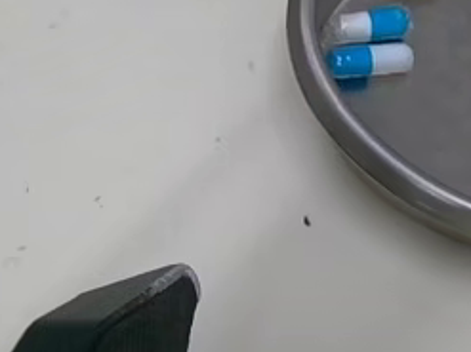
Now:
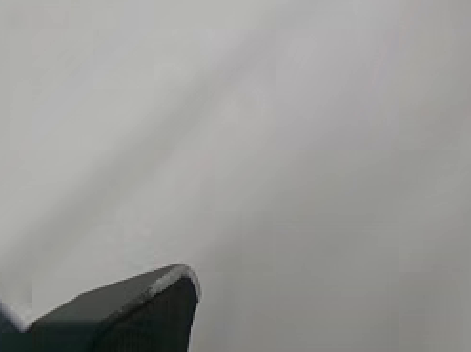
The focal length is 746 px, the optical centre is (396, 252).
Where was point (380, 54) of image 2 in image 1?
[194, 187]
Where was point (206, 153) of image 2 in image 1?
[42, 281]
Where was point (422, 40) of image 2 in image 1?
[230, 173]
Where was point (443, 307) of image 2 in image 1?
out of view
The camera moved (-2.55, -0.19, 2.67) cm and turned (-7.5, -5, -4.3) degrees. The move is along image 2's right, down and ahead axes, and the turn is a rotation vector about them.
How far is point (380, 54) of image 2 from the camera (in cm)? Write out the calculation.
Match in image 1: (194, 187)
Lens distortion: small
With the camera's turn undone = (194, 187) rotated by (7.5, 5, 4.3) degrees = (268, 76)
Shift in x = 268 - 380 = -112 px
Pixels from centre = 268 - 396 = -128 px
Depth = (focal length * move right - pixels from centre * move ahead) / shift = (746 * (-2.55) - (-128) * 2.67) / (-112) = (-1902.3 - (-341.76)) / (-112) = -1560.54 / (-112) = 13.9 cm
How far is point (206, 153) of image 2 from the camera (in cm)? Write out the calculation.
Match in image 1: (42, 281)
Lens distortion: small
With the camera's turn undone = (42, 281) rotated by (7.5, 5, 4.3) degrees = (120, 160)
Shift in x = 120 - 206 = -86 px
Pixels from centre = 120 - 396 = -276 px
Depth = (focal length * move right - pixels from centre * move ahead) / shift = (746 * (-2.55) - (-276) * 2.67) / (-86) = (-1902.3 - (-736.92)) / (-86) = -1165.38 / (-86) = 13.6 cm
